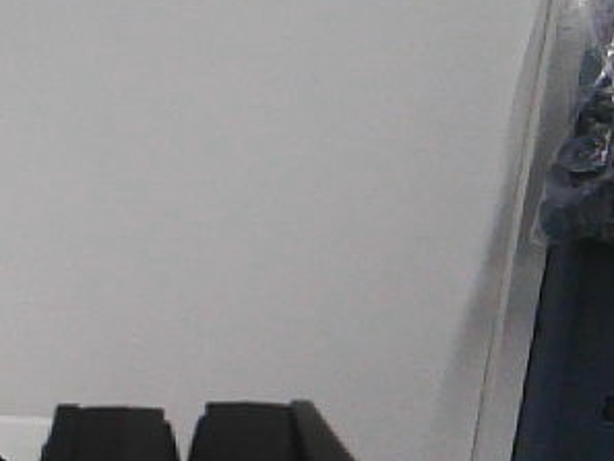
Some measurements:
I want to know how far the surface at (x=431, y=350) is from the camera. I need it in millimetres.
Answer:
782 millimetres
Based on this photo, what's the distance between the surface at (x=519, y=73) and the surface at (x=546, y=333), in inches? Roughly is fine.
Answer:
7 inches
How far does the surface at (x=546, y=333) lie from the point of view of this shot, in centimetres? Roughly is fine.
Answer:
76 centimetres
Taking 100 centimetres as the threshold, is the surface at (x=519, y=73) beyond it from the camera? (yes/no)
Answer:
No
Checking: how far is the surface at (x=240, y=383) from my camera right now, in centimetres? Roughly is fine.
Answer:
77 centimetres
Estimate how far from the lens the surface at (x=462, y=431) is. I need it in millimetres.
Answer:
801 millimetres
